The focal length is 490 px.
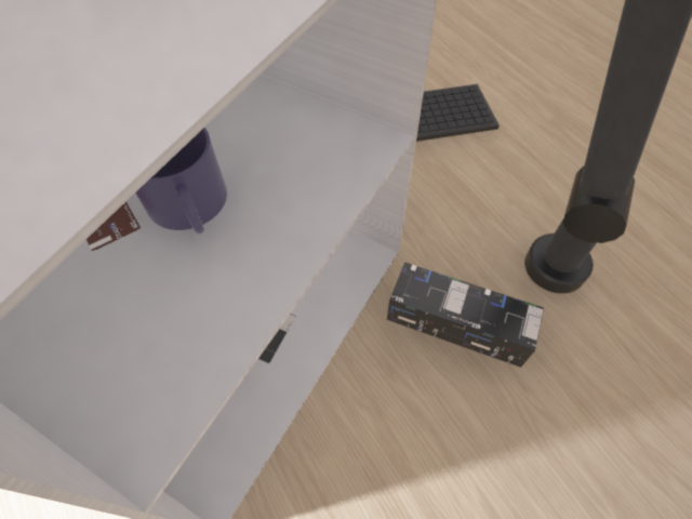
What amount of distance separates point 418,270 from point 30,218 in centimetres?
57.1

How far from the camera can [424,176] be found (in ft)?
2.982

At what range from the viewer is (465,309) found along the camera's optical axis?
687mm

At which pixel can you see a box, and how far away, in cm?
[465, 315], 68.2 cm

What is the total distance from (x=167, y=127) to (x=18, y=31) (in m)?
0.128

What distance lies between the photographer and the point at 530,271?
77.9cm

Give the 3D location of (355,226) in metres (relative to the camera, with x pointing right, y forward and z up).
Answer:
(0.015, 0.819, 0.056)

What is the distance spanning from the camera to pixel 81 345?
45.1 centimetres

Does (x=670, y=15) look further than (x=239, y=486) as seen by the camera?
No

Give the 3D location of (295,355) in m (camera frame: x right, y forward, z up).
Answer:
(-0.074, 0.716, -0.141)

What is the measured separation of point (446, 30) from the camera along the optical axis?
115.6cm

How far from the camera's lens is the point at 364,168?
566mm

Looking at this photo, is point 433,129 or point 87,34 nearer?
point 87,34

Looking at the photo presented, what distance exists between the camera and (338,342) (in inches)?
28.59

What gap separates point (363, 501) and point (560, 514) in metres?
0.246

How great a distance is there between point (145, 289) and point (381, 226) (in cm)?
40.0

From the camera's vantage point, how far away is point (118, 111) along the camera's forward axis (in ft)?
0.788

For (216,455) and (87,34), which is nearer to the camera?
(87,34)
